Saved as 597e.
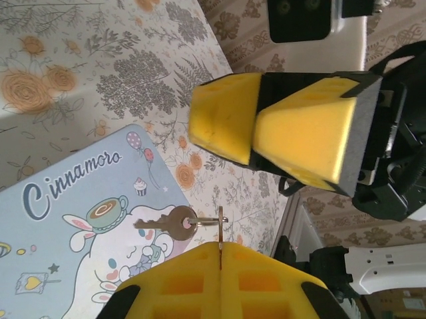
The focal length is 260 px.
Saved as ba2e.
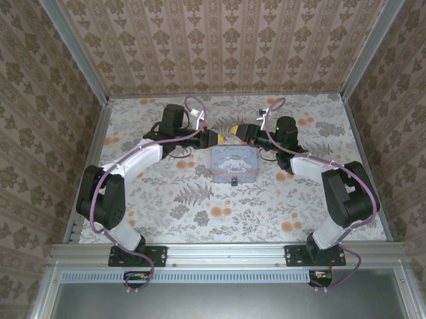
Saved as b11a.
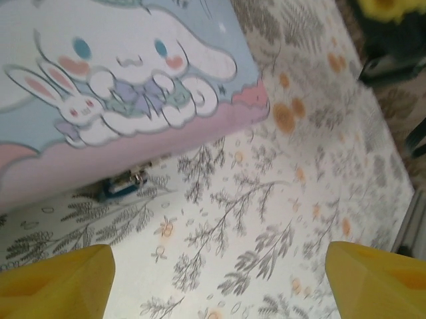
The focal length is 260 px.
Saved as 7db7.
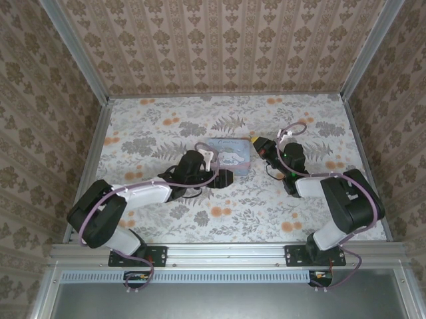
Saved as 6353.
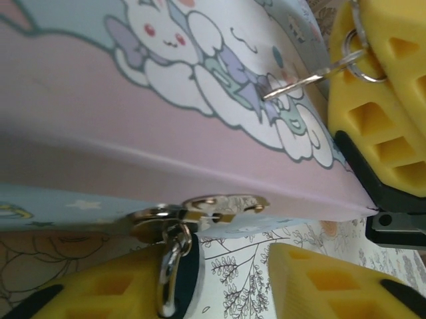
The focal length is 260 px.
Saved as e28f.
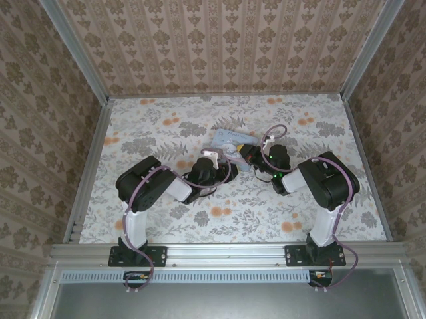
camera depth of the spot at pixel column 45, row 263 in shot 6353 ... 8 centimetres
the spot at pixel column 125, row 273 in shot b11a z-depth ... 15 centimetres
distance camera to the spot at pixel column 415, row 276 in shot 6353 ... 40 centimetres
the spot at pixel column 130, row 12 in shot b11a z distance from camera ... 11 centimetres
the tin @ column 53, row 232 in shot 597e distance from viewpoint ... 16 centimetres
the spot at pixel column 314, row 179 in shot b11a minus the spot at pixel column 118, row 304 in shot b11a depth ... 16 centimetres
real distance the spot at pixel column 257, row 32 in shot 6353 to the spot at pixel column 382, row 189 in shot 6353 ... 7 centimetres
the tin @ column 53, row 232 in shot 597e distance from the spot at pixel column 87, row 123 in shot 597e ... 16 centimetres
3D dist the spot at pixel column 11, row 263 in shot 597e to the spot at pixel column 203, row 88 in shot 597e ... 15 centimetres
